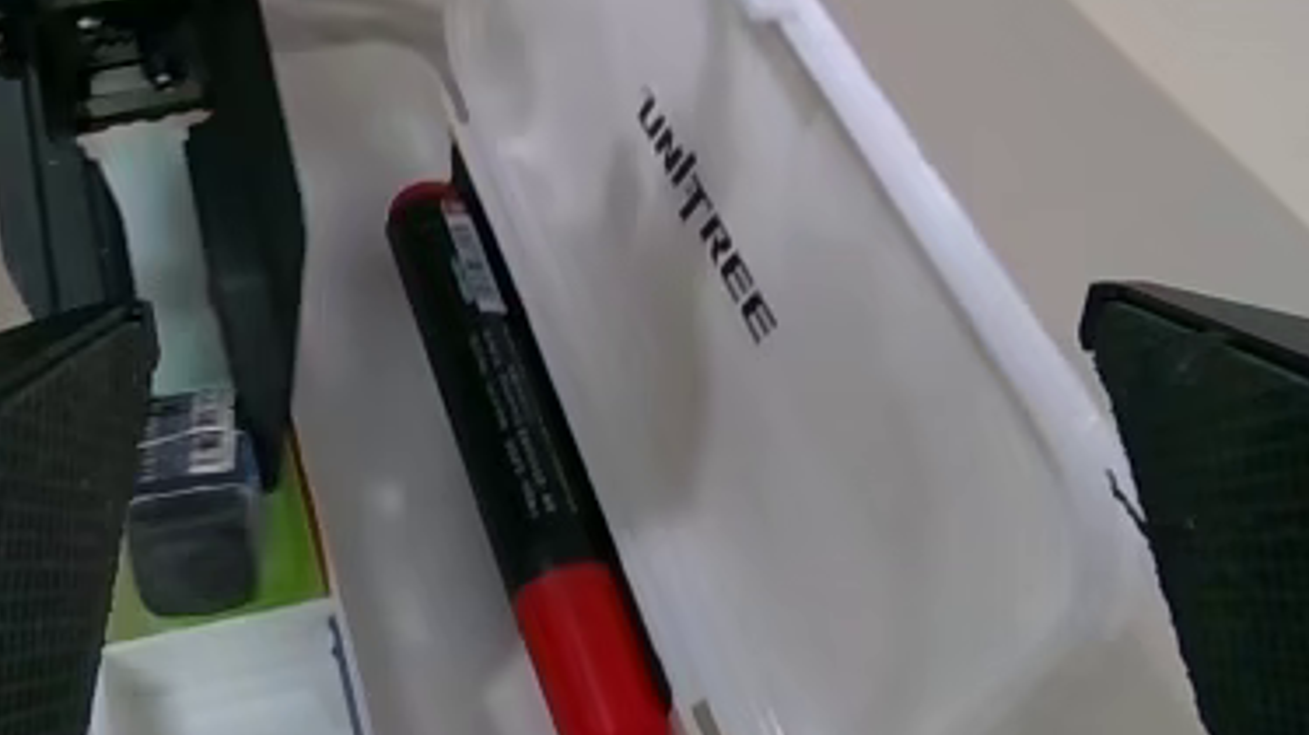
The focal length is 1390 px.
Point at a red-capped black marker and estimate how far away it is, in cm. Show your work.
Pixel: (516, 463)
Edge pixels: (477, 499), (578, 460)
Apparent size = √((578 - 477)² + (499 - 460)²) = 108 px
Actual size ≈ 1.8 cm
Depth = focal length × actual size / apparent size = 1390 × 1.8 / 108 = 23.2 cm
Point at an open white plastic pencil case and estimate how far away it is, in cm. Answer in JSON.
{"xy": [876, 425], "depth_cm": 17.5}
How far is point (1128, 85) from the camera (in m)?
0.336
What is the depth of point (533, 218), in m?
0.271
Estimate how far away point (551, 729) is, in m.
0.210
